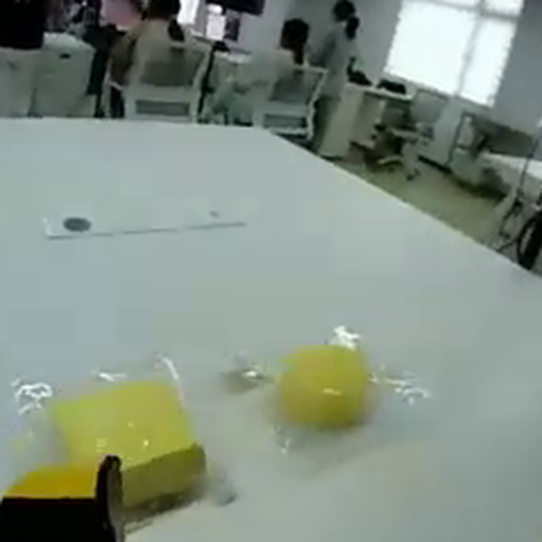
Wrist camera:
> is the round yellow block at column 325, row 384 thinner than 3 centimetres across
No.
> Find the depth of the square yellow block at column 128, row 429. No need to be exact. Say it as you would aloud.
Twenty-six centimetres.
